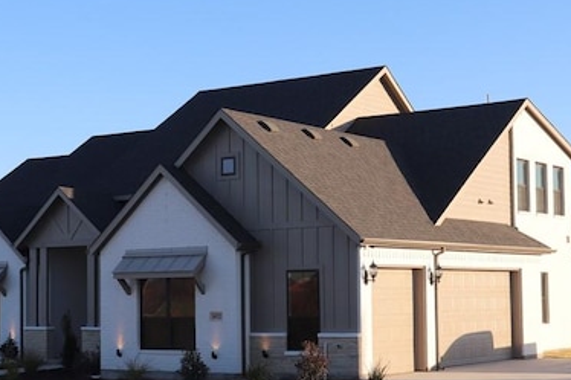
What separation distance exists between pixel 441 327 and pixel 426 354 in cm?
108

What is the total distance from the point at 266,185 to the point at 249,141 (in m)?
1.21

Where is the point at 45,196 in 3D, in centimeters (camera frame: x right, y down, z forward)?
(-848, 22, 3877)

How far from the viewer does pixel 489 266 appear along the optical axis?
30.6 meters

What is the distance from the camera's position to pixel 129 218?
28.4 m

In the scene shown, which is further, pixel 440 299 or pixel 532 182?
pixel 532 182

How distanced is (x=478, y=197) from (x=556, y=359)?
5360mm

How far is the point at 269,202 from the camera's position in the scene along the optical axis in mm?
26810

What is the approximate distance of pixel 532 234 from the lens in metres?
34.5

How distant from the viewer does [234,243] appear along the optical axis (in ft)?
86.0

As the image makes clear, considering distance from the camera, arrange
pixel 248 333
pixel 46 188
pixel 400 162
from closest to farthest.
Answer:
pixel 248 333, pixel 400 162, pixel 46 188

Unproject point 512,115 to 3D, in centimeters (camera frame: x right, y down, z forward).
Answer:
(688, -227, 3312)

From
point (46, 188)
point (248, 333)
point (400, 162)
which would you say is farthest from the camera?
point (46, 188)

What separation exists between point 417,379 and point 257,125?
762 cm

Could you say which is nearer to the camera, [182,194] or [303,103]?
[182,194]

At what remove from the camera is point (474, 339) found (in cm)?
2999

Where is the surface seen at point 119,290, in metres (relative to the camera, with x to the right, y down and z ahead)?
(-4.30, 2.61, 28.41)

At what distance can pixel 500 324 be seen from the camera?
103 feet

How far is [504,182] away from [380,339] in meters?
9.12

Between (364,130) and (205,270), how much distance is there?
32.1ft

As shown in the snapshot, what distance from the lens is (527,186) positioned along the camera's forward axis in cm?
3468

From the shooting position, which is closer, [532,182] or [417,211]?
[417,211]

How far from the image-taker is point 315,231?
2594 cm
